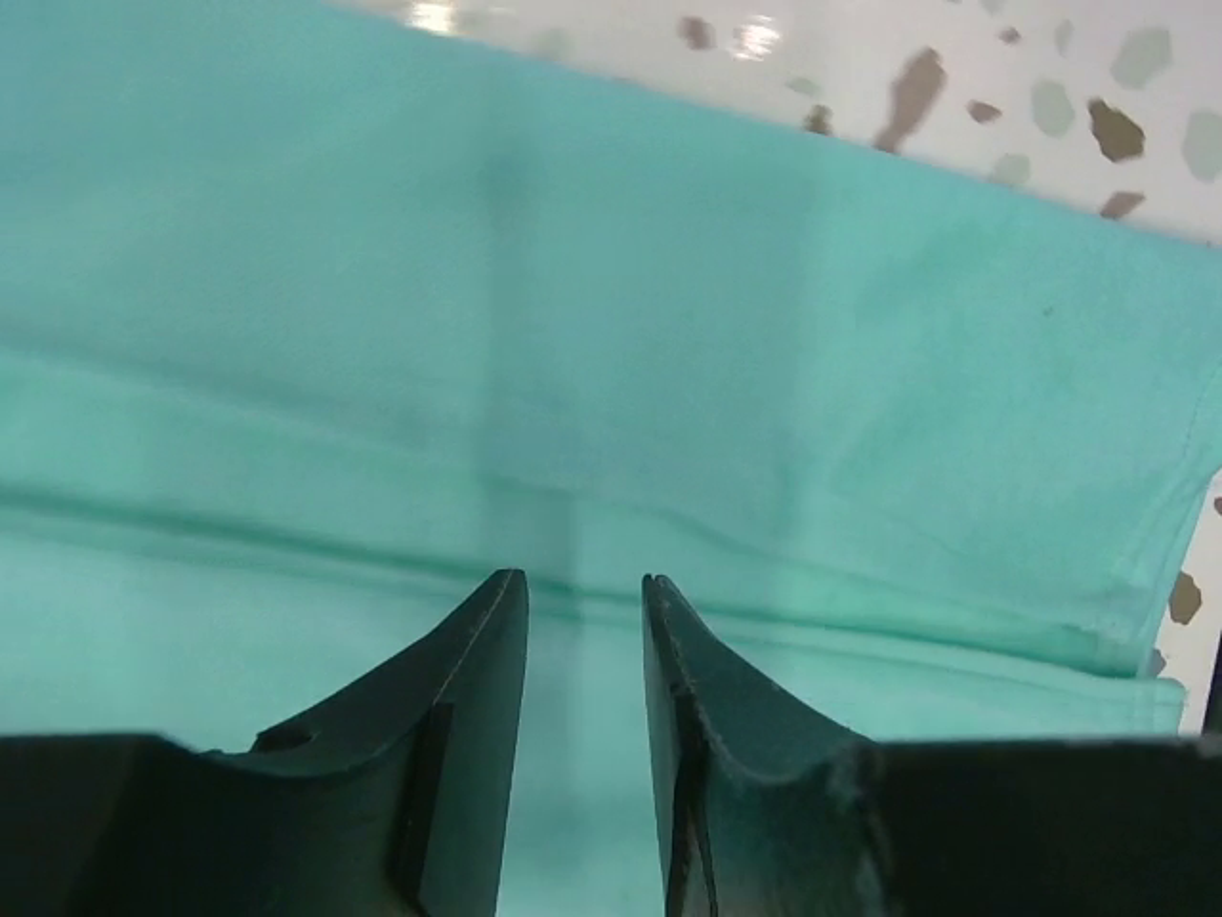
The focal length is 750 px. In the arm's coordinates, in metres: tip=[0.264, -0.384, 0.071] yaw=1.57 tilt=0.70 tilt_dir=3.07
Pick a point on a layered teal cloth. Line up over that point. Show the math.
Layered teal cloth: at (384, 314)
Where the gripper would land: (576, 526)
Gap right in the image: about -0.049 m
Gap up in the image: about 0.055 m
Image right, in the arm's axes = (cos(yaw), sin(yaw)) = (cos(1.57), sin(1.57)) = (0.001, 1.000)
Image up, in the arm's axes = (-sin(yaw), cos(yaw)) = (-1.000, 0.001)
Move = gap right * image right + gap up * image up = -0.049 * (0.001, 1.000) + 0.055 * (-1.000, 0.001) = (-0.055, -0.049) m
Goal = tip + move = (0.264, -0.384) + (-0.055, -0.049) = (0.209, -0.433) m
Distance to move = sqrt((-0.055)^2 + (-0.049)^2) = 0.074 m
Lined up before moving (within 0.02 m)? 0.074 >= 0.02, so no
